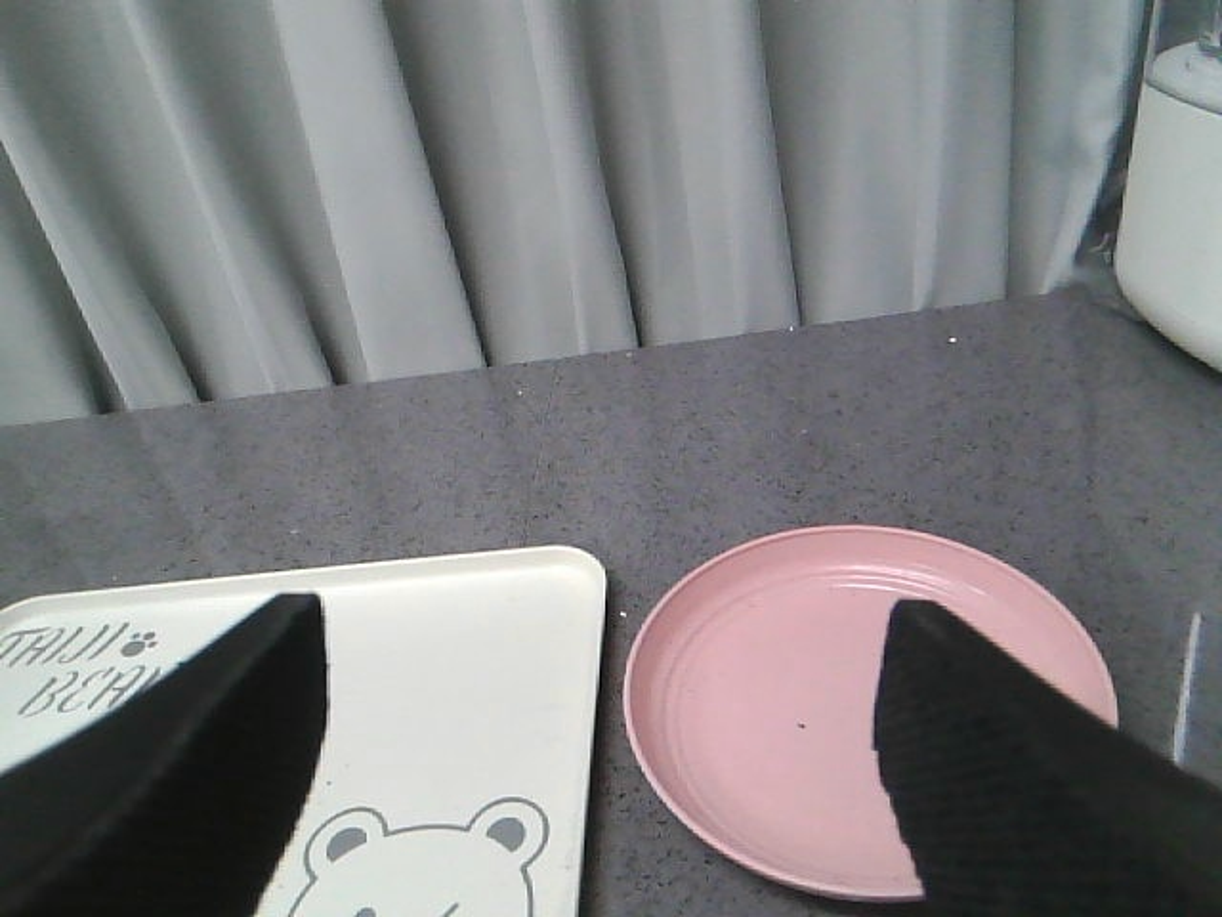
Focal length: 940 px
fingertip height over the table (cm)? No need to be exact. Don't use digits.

twenty-six centimetres

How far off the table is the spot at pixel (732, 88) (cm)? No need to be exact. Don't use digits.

nineteen centimetres

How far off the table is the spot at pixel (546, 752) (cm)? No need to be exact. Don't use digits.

zero centimetres

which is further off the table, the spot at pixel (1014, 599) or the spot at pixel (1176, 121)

the spot at pixel (1176, 121)

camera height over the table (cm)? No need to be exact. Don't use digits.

thirty-four centimetres

